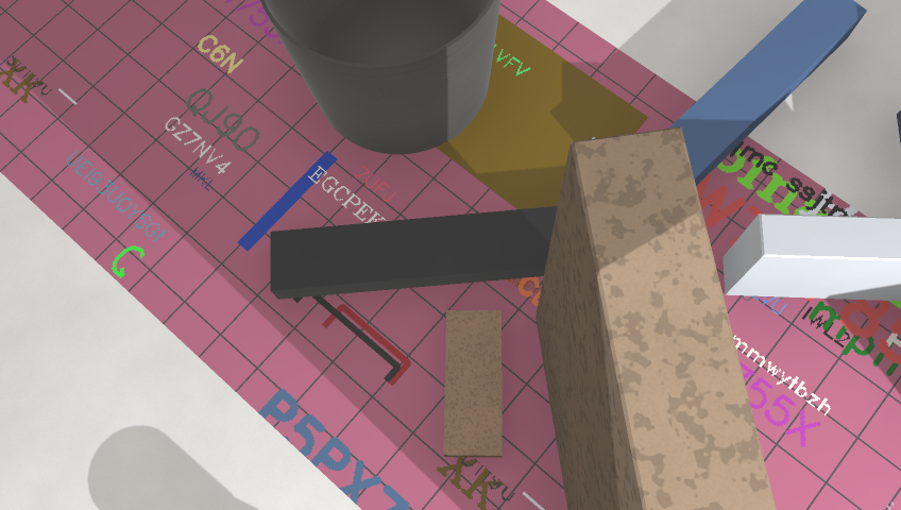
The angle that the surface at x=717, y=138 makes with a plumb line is 90°.
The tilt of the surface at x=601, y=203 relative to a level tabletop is 0°.
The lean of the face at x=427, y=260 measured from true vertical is 90°.
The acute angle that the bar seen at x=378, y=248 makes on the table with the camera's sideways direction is 4°.
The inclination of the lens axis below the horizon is 71°.
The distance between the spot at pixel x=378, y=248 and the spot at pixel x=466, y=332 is 5.8 cm.
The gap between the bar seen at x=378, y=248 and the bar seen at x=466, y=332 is 1.5 cm.
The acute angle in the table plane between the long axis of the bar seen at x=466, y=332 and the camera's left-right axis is 89°.
